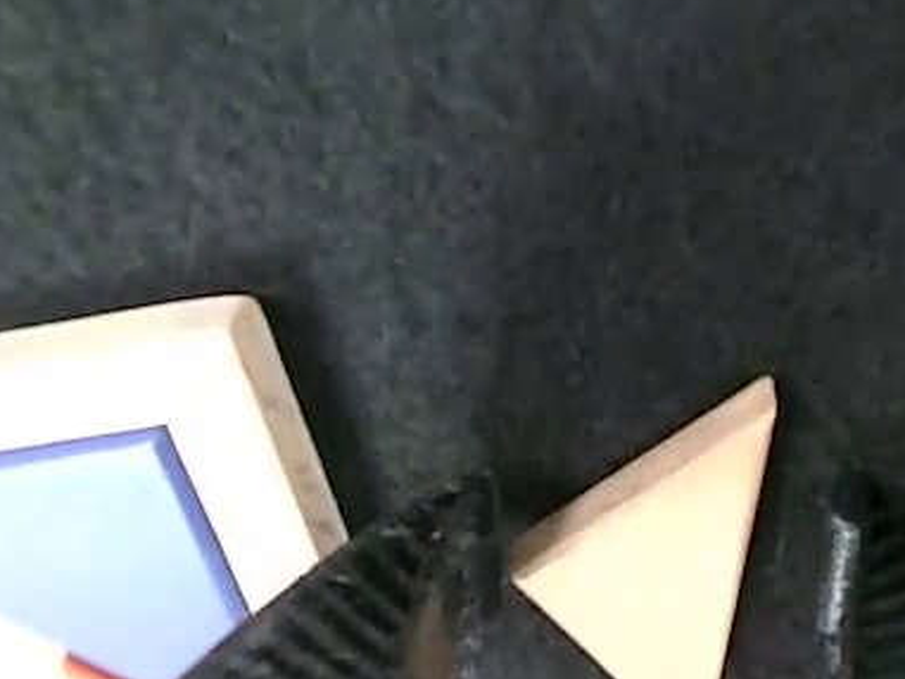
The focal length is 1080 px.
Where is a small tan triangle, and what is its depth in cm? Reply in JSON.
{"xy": [661, 566], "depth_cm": 11.8}
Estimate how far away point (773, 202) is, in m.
0.104
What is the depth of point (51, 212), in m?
0.108
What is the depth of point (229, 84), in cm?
10.1
